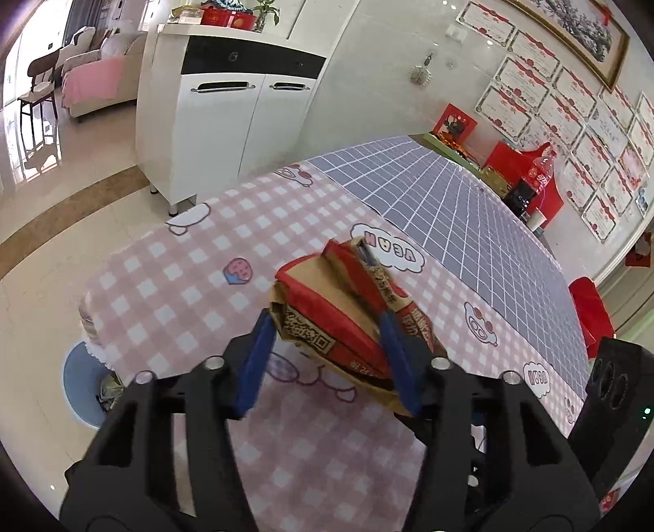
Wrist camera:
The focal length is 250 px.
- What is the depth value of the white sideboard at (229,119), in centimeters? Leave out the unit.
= 94.5
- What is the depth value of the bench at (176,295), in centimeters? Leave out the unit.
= 14.8
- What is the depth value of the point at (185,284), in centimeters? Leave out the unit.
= 15.7
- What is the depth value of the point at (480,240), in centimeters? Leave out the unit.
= 42.8
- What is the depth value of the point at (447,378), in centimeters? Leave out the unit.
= 6.6
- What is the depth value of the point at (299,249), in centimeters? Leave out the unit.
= 22.5
